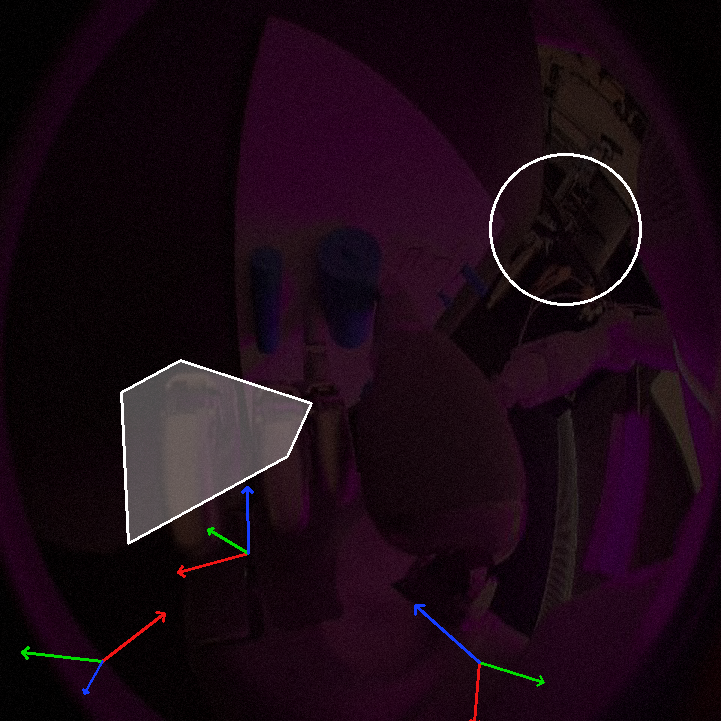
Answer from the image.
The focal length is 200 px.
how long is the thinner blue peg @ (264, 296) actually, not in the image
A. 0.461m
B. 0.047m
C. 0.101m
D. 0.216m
B
